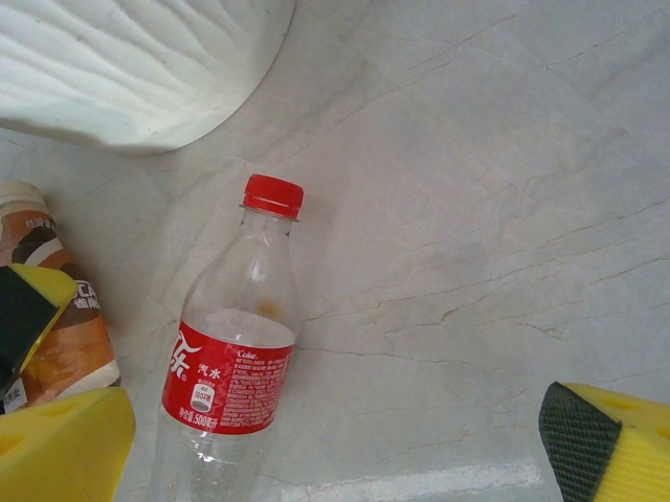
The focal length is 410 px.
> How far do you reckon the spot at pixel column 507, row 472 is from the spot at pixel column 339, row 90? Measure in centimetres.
about 22.9cm
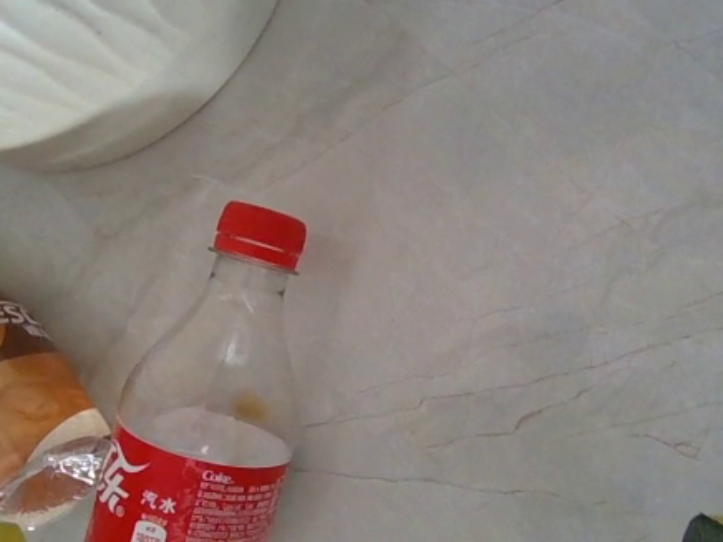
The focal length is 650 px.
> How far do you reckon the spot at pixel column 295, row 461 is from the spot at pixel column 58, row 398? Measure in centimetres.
about 8.9cm
